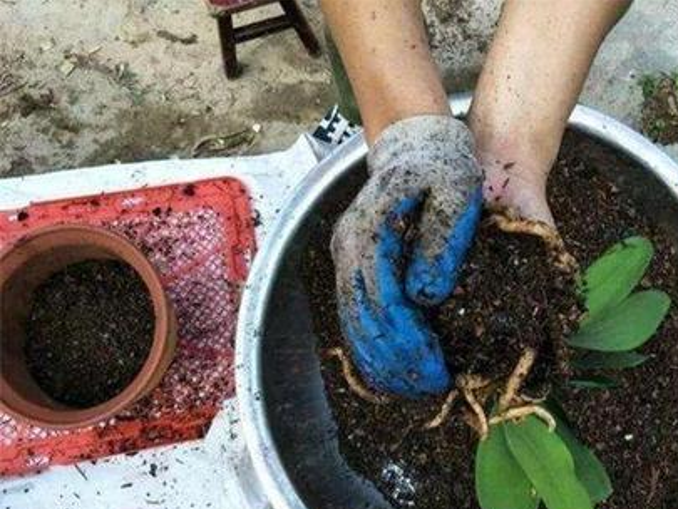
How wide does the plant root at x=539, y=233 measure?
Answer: around 1 cm
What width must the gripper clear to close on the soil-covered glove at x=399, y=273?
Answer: around 9 cm
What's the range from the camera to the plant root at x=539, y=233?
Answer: around 95 cm
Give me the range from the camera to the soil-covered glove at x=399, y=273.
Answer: around 94 cm
